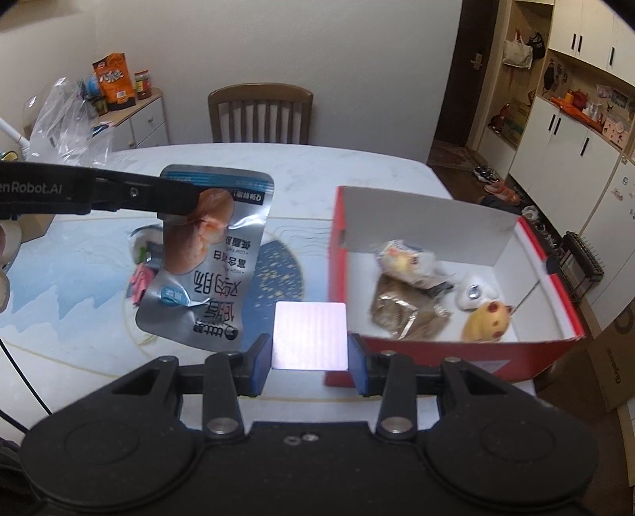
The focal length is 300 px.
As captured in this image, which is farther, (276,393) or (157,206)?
(276,393)

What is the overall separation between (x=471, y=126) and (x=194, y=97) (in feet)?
9.211

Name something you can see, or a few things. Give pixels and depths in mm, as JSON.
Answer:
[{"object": "brownish foil packet", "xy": [404, 313], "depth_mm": 313}, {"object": "glossy silver foil pouch", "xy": [206, 258], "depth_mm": 165}, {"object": "printed blue mat", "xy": [278, 278], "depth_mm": 387}, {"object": "rounded yellow toy", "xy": [488, 321], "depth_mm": 278}, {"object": "table", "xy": [278, 166], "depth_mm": 595}, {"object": "pink binder clip", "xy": [140, 282], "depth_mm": 337}]

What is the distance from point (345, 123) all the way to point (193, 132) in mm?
721

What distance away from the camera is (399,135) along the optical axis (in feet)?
4.110

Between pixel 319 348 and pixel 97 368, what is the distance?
295 mm

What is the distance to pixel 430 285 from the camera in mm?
328

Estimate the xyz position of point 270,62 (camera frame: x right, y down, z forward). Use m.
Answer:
(-0.174, -0.871, 1.002)

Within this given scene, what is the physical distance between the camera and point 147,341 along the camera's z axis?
30.6cm

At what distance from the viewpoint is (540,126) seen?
158.5 cm

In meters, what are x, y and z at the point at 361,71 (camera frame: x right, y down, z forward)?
(0.210, -0.846, 1.030)

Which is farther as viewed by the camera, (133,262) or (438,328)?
(133,262)

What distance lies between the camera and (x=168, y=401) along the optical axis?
0.067m

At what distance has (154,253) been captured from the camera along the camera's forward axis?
1.193ft

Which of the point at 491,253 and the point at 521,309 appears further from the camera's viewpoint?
the point at 491,253

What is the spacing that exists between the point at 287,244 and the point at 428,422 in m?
0.305

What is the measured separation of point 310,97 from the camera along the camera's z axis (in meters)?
1.062

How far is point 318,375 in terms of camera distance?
11.75 inches
